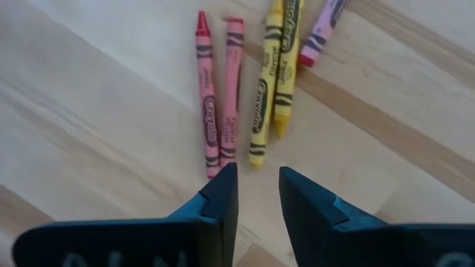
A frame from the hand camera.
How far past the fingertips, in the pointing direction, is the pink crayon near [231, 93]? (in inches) 1.3 in.
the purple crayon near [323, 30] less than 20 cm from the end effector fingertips Yes.
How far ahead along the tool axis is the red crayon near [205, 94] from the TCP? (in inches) 1.4 in.
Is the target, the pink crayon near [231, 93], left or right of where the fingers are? Left.
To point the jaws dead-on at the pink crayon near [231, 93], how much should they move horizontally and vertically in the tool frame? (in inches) 0.6 in left, then 1.2 in up.
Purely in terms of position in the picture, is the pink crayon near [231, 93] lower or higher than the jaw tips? Higher.
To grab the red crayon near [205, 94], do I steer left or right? Left.
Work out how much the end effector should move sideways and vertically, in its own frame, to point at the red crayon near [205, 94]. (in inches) 1.2 in left, then 1.2 in up.
